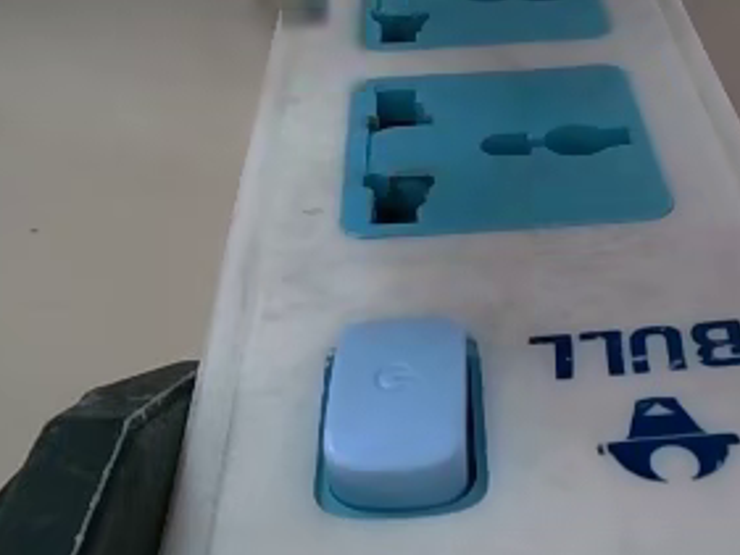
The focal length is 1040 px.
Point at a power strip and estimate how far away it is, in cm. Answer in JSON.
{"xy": [583, 553], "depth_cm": 6.9}
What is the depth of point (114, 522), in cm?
6.8
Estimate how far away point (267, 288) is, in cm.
9.3
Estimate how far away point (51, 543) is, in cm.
6.5
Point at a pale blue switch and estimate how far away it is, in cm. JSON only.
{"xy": [393, 427], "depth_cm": 7.4}
